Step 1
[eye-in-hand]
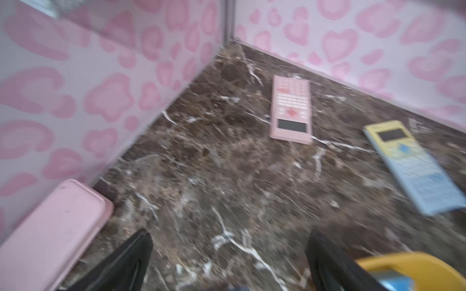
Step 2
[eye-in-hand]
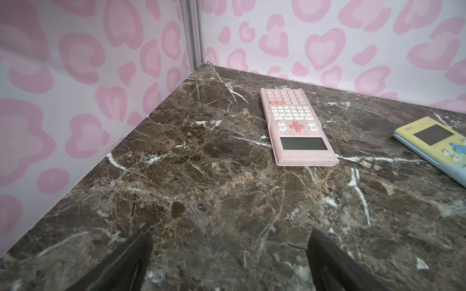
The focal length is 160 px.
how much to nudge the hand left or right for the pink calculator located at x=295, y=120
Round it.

4 inches right

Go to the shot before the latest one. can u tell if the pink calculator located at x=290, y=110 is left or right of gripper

right

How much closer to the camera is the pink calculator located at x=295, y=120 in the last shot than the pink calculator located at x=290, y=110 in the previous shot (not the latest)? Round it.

4 inches

